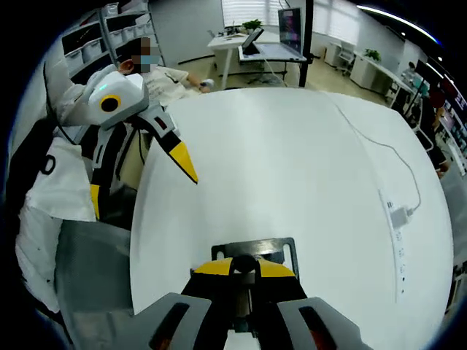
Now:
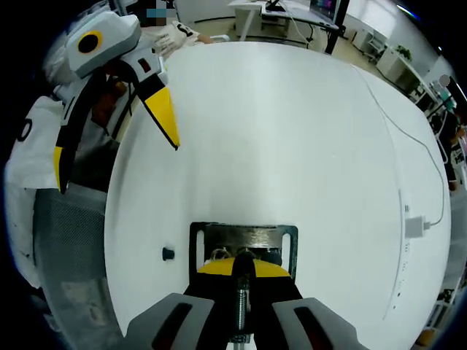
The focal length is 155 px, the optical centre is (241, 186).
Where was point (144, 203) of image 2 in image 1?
[165, 233]
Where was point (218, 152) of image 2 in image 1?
[224, 187]
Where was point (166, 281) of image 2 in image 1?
hidden
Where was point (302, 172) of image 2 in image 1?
[291, 194]
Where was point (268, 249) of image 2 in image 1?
[273, 254]
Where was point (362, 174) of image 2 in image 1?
[342, 186]
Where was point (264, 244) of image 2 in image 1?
[269, 250]
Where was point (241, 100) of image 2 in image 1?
[236, 143]
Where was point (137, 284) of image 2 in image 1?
hidden
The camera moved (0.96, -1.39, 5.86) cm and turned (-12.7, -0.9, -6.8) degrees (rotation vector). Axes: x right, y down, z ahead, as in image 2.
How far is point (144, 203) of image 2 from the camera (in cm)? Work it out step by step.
Match in image 1: (165, 233)
Lens distortion: too large to triangulate
Depth by eye ≈ 20.0 cm
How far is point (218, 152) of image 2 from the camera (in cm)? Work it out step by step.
Match in image 1: (224, 187)
Lens distortion: small
Corrected for the turn = (224, 187) rotated by (12.7, 0.9, 6.8) degrees = (228, 150)
Parallax in x = 228 - 218 = 10 px
Pixels from centre = 228 - 241 = -13 px
Depth = (focal length × move right - pixels from centre × move ahead) / parallax = (155 × 0.96 - (-13) × 5.86) / 10 = (148.8 - (-76.18)) / 10 = 224.98 / 10 = 22.5 cm
